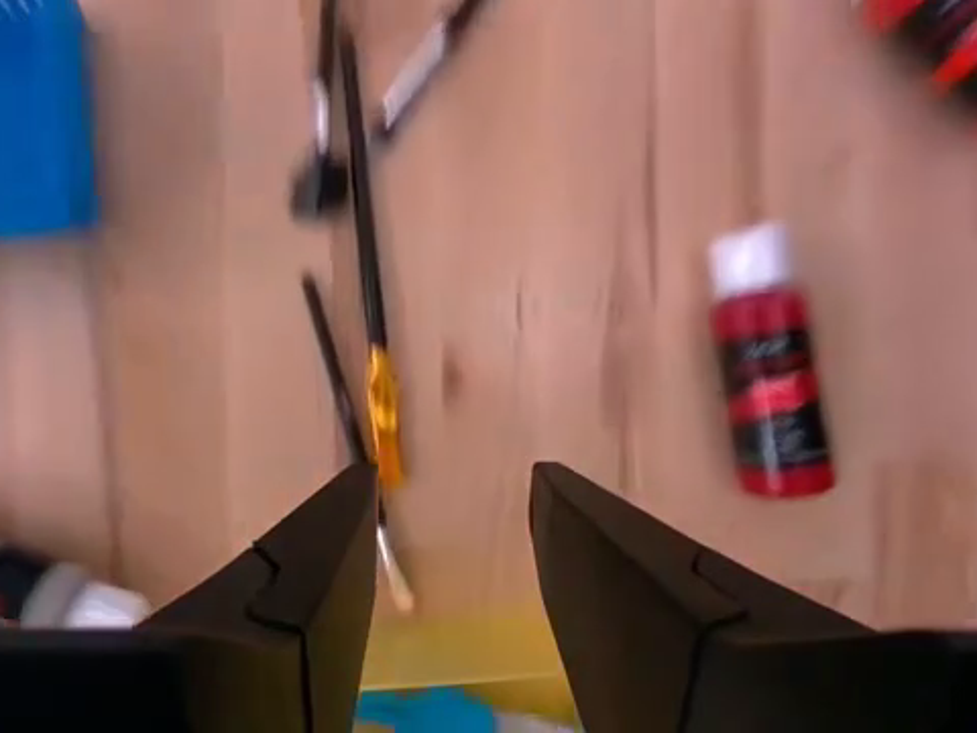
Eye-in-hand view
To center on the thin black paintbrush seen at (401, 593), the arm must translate left.
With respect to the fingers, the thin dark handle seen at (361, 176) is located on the left.
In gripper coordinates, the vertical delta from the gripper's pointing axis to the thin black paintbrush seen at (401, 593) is 5 inches down.
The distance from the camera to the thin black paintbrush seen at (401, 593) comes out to 11 inches.
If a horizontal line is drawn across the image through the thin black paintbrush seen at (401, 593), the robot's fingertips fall above it.
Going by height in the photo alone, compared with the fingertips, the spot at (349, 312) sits higher.
